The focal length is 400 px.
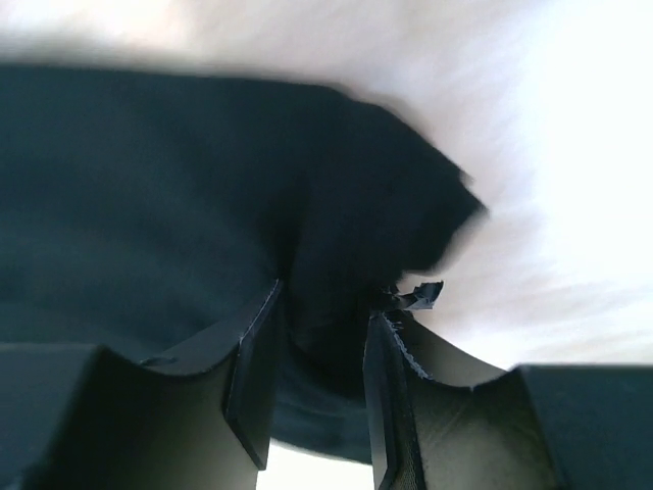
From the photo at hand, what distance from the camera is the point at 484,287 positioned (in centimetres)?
13.9

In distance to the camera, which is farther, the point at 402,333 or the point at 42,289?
the point at 42,289

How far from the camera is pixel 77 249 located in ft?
0.582

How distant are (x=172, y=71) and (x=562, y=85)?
123 mm

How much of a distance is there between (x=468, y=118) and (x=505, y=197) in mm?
27

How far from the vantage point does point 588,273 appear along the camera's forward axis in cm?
12.8

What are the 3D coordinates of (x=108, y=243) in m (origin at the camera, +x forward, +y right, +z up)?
(0.171, -0.095, 0.000)

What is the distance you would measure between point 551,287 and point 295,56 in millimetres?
113

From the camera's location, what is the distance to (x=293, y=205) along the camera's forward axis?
0.477 ft

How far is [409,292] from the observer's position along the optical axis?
14.5cm

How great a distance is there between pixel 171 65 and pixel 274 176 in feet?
0.169

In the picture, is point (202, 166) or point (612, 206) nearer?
point (612, 206)

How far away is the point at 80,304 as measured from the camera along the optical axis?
0.632 feet

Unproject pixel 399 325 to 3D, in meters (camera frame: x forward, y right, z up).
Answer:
(0.103, 0.018, -0.021)

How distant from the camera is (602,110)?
0.361 ft

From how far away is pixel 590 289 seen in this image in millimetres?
130

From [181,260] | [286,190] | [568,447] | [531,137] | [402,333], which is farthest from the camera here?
[181,260]

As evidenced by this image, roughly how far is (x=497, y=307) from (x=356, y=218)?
0.195ft

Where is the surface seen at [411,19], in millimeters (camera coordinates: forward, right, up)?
(114, 24, 64)

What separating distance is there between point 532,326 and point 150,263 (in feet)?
0.501

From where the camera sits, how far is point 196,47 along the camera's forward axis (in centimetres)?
13.3

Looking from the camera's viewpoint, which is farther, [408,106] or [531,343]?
[531,343]

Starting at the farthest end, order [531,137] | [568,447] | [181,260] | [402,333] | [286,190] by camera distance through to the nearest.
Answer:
1. [181,260]
2. [286,190]
3. [531,137]
4. [402,333]
5. [568,447]
